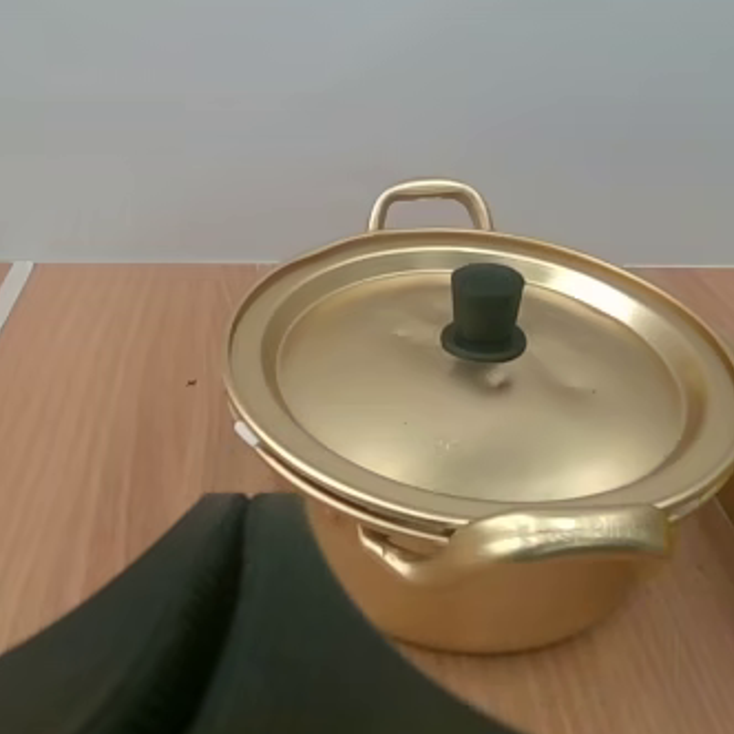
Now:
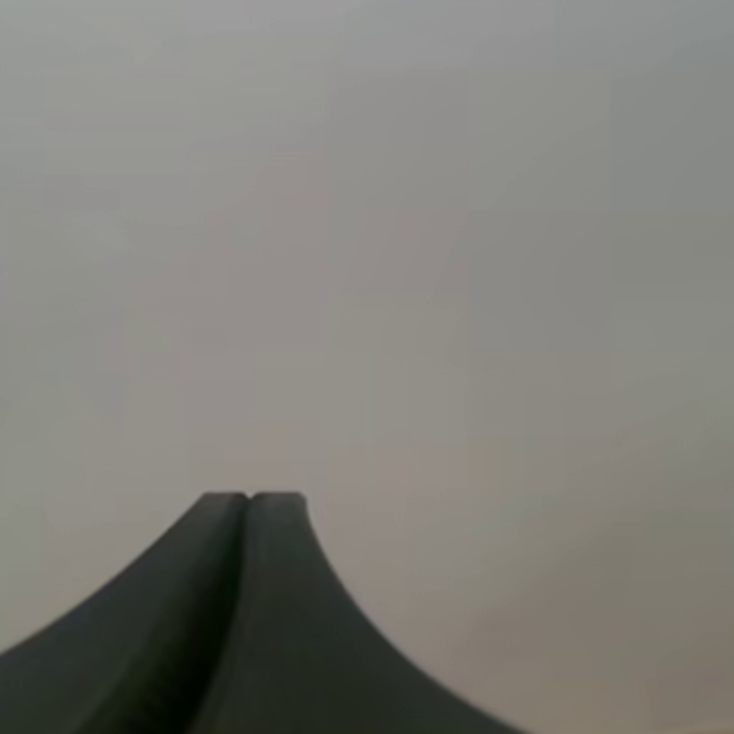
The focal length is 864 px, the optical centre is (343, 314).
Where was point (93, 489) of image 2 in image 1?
out of view
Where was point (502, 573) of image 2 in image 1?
[458, 16]
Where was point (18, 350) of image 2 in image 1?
out of view
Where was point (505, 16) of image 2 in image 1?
out of view
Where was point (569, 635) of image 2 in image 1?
[512, 137]
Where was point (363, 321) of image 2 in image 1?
out of view
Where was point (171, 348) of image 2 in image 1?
out of view
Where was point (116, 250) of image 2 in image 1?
out of view
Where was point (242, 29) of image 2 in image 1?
out of view
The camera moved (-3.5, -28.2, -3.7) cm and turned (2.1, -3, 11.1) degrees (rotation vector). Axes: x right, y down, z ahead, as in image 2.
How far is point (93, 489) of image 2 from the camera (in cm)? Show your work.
In image 1: out of view, so can't triangulate
Estimated depth ≈ 40.5 cm
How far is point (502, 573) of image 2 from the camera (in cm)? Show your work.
In image 1: (458, 16)
Lens distortion: small
With the camera's turn undone = (458, 16) rotated by (-2.1, 3, -11.1) degrees = (446, 28)
Shift in y = 28 − 573 = -545 px
Pixels from centre = 28 − 314 = -286 px
Depth = (focal length × move down − pixels from centre × move ahead) ÷ shift = (864 × (-28.2) − (-286) × (-3.7)) ÷ (-545) = (-24364.8 − 1058.2) ÷ (-545) = -25423 ÷ (-545) = 46.6 cm
